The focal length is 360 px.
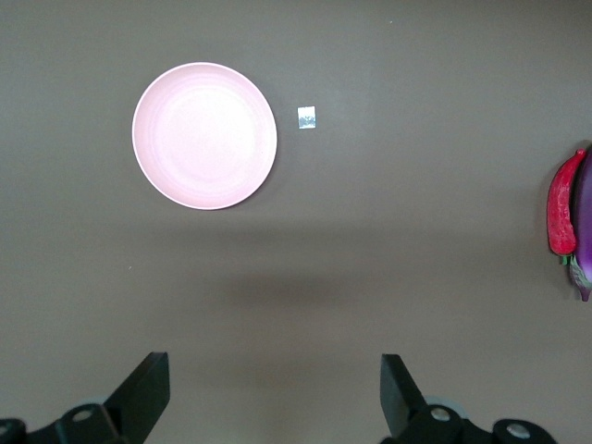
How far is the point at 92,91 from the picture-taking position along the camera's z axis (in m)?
0.499

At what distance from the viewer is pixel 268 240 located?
545 millimetres

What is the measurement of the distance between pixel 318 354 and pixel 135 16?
56.5cm

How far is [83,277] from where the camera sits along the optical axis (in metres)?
0.545

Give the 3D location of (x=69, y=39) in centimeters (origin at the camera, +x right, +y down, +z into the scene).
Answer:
(-31.4, -25.6, 48.7)

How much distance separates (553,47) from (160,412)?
64.8 cm

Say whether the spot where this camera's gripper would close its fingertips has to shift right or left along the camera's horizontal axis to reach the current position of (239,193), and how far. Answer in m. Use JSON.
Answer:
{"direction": "left", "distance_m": 0.076}

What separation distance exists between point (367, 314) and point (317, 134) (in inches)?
11.45

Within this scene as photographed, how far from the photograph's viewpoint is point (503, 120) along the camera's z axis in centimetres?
52.5

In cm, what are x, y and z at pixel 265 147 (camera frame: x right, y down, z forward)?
(-4.8, -11.2, 51.0)

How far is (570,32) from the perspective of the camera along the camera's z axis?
0.507 m

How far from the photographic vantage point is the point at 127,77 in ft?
1.631

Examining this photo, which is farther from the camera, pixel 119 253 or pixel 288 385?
pixel 288 385

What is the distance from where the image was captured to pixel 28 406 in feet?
1.901

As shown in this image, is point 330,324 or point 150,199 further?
point 330,324

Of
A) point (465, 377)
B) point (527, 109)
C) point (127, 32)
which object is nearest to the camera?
point (127, 32)

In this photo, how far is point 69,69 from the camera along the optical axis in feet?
1.619

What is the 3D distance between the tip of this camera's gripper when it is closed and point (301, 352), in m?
0.438

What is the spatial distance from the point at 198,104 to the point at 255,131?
0.088 metres

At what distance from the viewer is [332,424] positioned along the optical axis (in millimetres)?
603

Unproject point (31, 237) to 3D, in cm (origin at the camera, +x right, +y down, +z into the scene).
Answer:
(-40.0, 1.7, 53.2)

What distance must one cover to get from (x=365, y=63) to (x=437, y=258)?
31.1cm

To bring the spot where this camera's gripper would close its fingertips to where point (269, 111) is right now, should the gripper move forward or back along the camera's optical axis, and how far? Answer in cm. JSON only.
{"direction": "forward", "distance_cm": 32.7}

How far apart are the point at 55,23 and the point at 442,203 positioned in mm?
603

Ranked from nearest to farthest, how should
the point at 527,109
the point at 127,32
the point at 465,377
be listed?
the point at 127,32, the point at 527,109, the point at 465,377

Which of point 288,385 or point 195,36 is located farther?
point 288,385

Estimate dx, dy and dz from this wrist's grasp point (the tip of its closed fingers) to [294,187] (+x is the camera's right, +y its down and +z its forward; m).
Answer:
(0.004, -0.120, 0.368)
